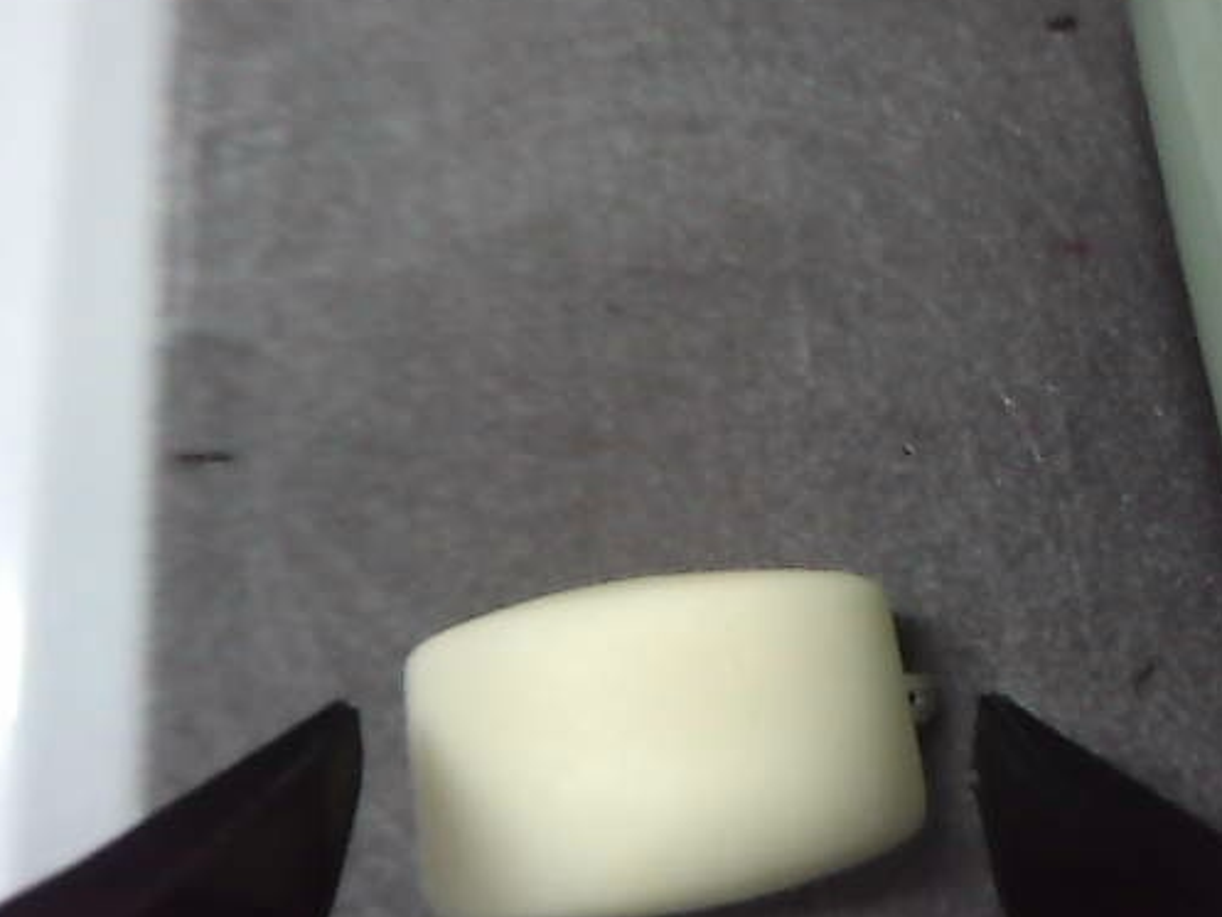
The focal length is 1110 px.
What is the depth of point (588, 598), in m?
0.128
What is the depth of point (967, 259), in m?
0.177
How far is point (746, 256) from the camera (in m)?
0.177
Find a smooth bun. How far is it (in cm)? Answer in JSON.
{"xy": [665, 741], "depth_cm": 12.0}
